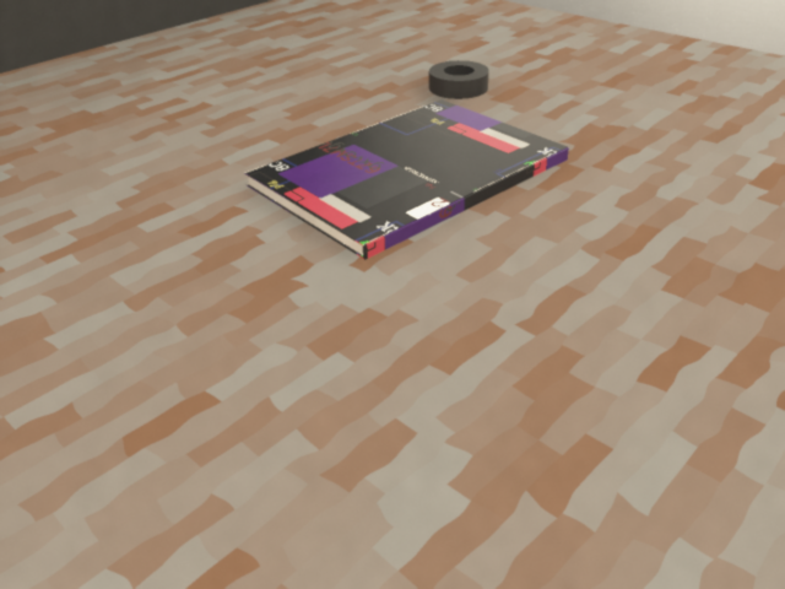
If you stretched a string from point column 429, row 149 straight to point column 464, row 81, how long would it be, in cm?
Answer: 14.8 cm.
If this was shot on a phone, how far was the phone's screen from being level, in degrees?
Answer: 54 deg.
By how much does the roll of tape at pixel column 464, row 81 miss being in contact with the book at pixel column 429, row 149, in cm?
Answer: 3.3 cm.
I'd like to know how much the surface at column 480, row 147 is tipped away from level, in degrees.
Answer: 0 deg.
